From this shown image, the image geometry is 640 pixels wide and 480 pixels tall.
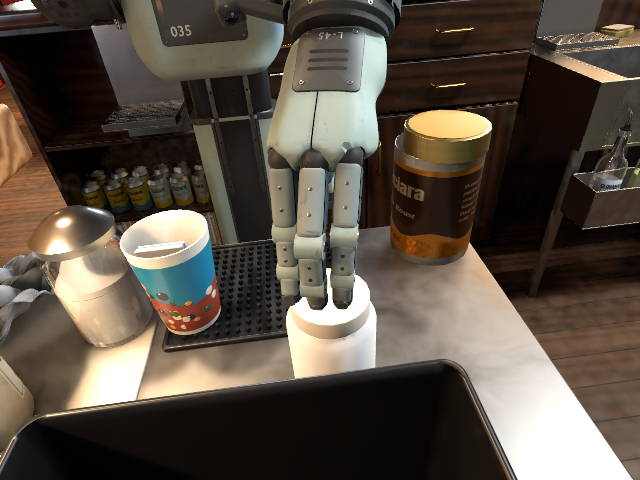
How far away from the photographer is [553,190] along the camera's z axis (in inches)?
78.17

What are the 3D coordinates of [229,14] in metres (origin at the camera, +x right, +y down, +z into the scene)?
(-0.060, -0.149, 0.269)

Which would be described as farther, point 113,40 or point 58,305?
point 113,40

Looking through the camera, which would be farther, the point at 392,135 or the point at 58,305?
the point at 392,135

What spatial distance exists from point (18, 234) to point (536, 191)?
2.685 meters

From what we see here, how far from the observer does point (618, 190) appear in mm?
1154

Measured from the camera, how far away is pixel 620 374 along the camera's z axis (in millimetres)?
1296

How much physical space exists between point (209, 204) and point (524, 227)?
1459mm

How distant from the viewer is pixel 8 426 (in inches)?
13.25

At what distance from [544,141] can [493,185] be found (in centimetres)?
45.9

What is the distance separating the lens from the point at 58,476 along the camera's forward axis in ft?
0.642

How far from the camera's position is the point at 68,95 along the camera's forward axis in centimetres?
147.6

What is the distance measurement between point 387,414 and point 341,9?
0.205 m

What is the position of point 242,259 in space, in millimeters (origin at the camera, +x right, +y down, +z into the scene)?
(-100, 25, 524)

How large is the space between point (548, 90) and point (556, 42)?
22.1 cm

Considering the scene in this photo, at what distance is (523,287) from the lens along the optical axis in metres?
1.633

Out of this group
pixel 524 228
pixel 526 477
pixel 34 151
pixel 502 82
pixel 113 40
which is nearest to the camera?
pixel 526 477

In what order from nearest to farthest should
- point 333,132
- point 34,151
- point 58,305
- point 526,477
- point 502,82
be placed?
point 333,132 → point 526,477 → point 58,305 → point 502,82 → point 34,151

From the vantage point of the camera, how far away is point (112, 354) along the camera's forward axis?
1.362 feet

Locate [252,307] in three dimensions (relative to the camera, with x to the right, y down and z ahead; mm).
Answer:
(-76, 76, 459)

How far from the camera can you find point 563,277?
5.462 feet

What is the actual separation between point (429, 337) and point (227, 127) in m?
0.749
